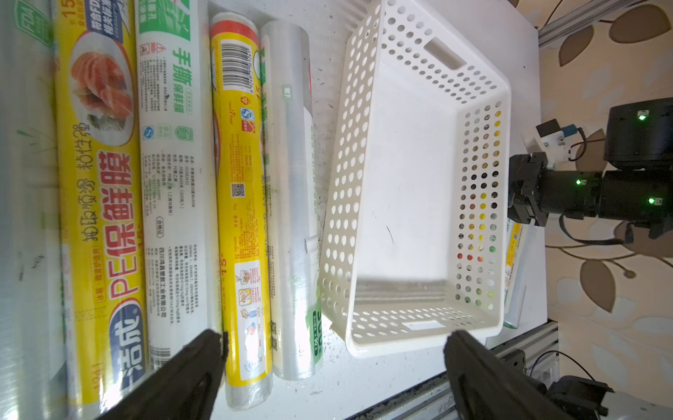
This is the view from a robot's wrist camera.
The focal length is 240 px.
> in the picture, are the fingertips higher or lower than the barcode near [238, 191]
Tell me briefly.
The fingertips are lower in the picture.
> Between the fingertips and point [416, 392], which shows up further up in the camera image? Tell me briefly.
In the camera image, the fingertips appear further up.
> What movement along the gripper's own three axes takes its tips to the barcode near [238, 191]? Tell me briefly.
Head 8.0 cm to the left, 1.3 cm up and 11.6 cm forward.
